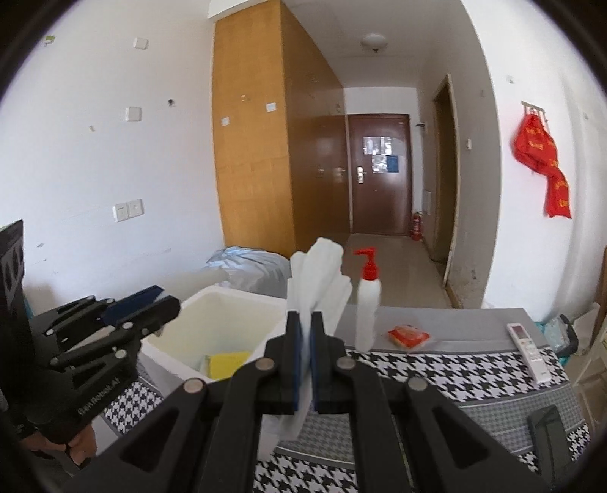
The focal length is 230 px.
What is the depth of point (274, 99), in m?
1.20
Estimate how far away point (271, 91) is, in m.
1.19
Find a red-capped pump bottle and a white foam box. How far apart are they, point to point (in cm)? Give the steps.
Red-capped pump bottle: at (367, 299), depth: about 37.0 cm
White foam box: at (213, 325), depth: about 34.0 cm
Offset across the image: about 25.2 cm
Depth offset = 37.0 - 34.0 = 3.0 cm
Straight-line distance = sqrt(offset across the image^2 + depth offset^2) = sqrt(25.2^2 + 3.0^2) = 25.4 cm
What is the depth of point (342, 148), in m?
2.99
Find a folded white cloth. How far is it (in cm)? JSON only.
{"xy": [316, 276], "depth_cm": 13.0}
